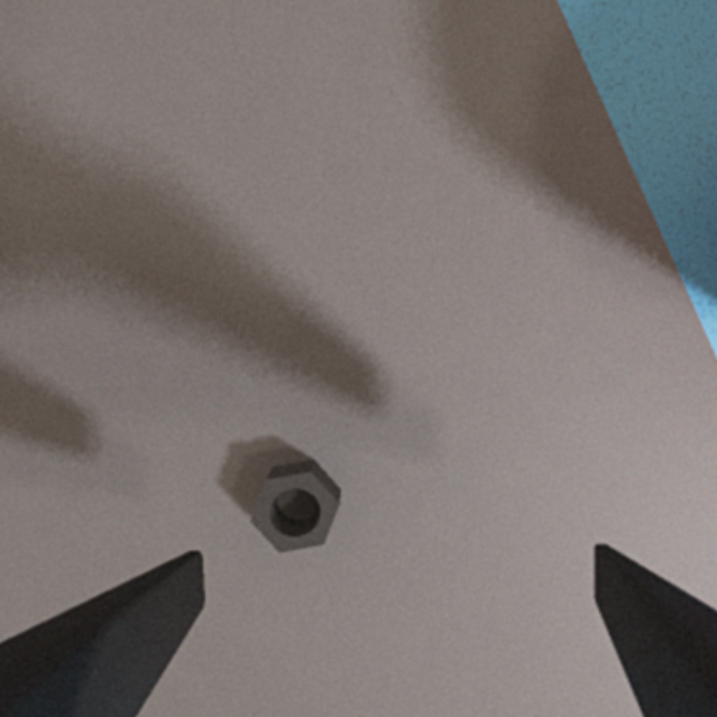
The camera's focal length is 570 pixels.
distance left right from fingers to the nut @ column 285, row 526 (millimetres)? left: 31
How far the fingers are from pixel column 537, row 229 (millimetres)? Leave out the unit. 92
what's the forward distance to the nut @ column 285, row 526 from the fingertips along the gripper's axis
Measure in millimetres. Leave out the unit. 29
